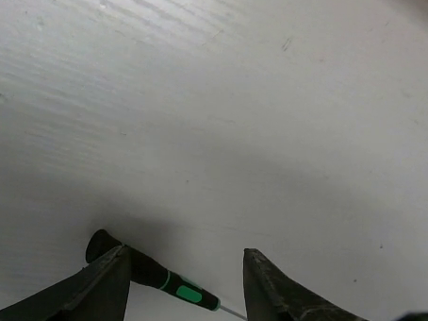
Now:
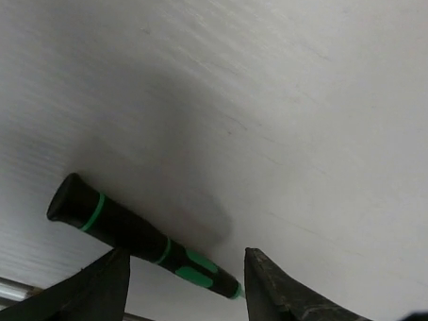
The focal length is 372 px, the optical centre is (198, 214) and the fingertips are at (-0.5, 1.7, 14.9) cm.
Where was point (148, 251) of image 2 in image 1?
[154, 280]
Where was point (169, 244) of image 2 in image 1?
[169, 274]
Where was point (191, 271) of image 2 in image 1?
[186, 289]
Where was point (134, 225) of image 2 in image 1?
[143, 263]
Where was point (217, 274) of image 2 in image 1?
[202, 291]
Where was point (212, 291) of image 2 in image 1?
[200, 306]
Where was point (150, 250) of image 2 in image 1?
[155, 280]
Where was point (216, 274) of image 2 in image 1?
[202, 291]
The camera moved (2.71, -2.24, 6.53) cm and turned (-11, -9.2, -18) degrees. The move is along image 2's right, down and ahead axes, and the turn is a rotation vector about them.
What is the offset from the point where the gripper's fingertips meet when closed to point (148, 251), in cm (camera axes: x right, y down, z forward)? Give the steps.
Match in image 1: (154, 280)
Lens distortion: small
Without the rotation = (154, 280) rotated by (11, 9.2, 18) degrees = (207, 201)
Parallax in x = 207 − 148 = 59 px
Pixels from centre = 207 − 198 = 9 px
Depth = (focal length × move right − pixels from centre × move ahead) ÷ parallax = (372 × 2.71 − 9 × 6.53) ÷ 59 = (1008.12 − 58.77) ÷ 59 = 949.35 ÷ 59 = 16.1 cm
Right of the camera = (x − centre x) × depth ÷ focal length = (148 − 198) × 16.1 ÷ 372 = -2.2 cm
Down from the camera = (y − centre y) × depth ÷ focal length = (251 − 214) × 16.1 ÷ 372 = 1.6 cm
Offset = (right, down, depth) − fingertips = (-2.2, 1.6, 16.1) − (-0.5, 1.7, 14.9) = (-1.7, -0.1, 1.2) cm
Between the fingers? maybe
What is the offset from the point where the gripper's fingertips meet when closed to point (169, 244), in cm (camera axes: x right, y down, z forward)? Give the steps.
Match in image 1: (169, 274)
Lens distortion: small
Without the rotation = (169, 274) rotated by (11, 9.2, 18) degrees = (222, 201)
Parallax in x = 222 − 169 = 53 px
Pixels from centre = 222 − 198 = 24 px
Depth = (focal length × move right − pixels from centre × move ahead) ÷ parallax = (372 × 2.71 − 24 × 6.53) ÷ 53 = (1008.12 − 156.72) ÷ 53 = 851.4 ÷ 53 = 16.1 cm
Right of the camera = (x − centre x) × depth ÷ focal length = (169 − 198) × 16.1 ÷ 372 = -1.3 cm
Down from the camera = (y − centre y) × depth ÷ focal length = (244 − 214) × 16.1 ÷ 372 = 1.3 cm
Offset = (right, down, depth) − fingertips = (-1.3, 1.3, 16.1) − (-0.5, 1.7, 14.9) = (-0.8, -0.4, 1.2) cm
Between the fingers? maybe
